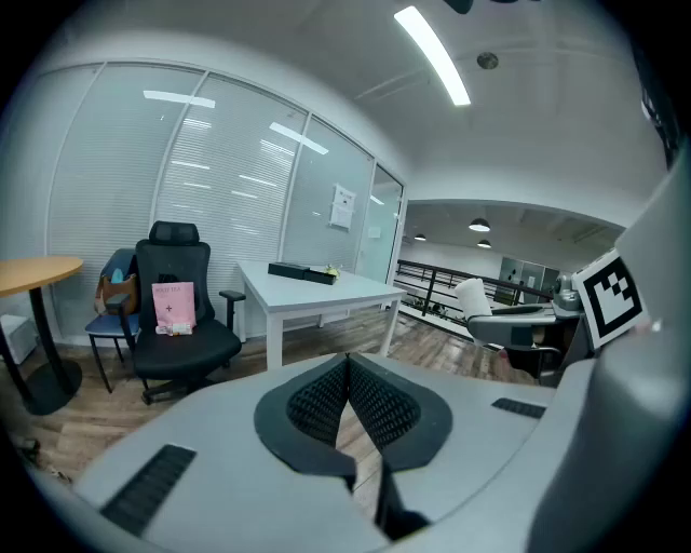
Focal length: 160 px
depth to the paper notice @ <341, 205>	77 inches
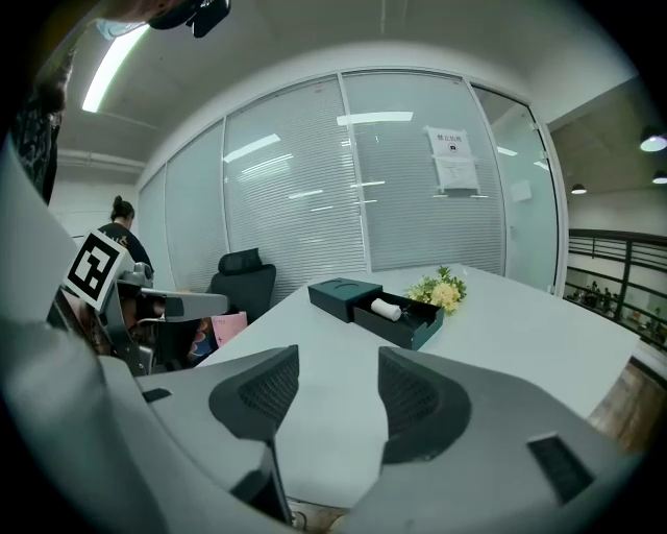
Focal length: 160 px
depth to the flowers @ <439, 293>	16 inches
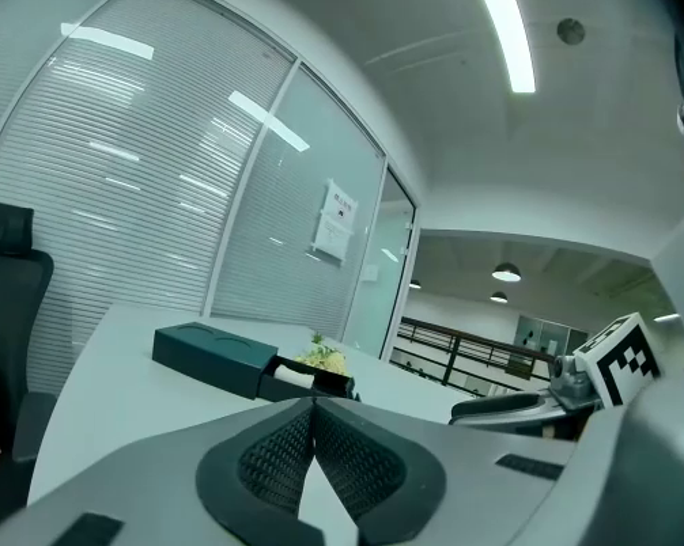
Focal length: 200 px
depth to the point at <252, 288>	40 inches
